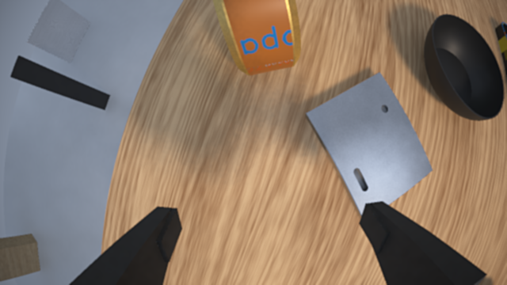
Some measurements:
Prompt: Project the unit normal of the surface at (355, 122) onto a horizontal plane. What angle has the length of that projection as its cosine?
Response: 90 degrees

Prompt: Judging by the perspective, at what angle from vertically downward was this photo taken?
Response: 12 degrees

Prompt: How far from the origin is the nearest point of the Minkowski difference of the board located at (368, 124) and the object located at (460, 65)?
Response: 33 mm

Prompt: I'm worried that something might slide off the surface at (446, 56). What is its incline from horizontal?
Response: 0 degrees

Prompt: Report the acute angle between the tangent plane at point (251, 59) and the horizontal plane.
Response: 82 degrees

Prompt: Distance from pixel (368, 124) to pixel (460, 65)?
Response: 128 mm

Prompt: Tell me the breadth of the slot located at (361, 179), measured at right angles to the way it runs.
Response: 5 mm

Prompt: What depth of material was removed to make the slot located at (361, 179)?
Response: 7 mm

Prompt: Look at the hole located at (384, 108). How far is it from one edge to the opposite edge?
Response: 6 mm

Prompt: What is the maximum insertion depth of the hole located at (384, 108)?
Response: 4 mm

